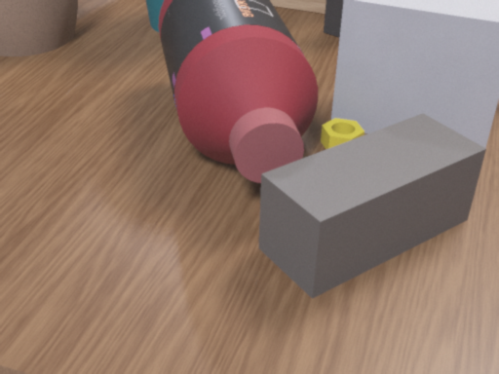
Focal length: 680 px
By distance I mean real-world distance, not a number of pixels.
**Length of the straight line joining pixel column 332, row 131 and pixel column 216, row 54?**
about 81 mm

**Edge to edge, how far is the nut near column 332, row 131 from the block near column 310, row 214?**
about 34 mm

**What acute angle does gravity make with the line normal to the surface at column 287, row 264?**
about 90 deg

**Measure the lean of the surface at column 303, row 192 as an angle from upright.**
about 90 deg

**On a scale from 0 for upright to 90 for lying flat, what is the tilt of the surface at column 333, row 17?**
about 0 deg

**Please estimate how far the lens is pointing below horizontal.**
about 35 deg

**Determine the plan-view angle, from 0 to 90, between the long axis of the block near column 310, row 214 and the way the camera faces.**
about 54 deg

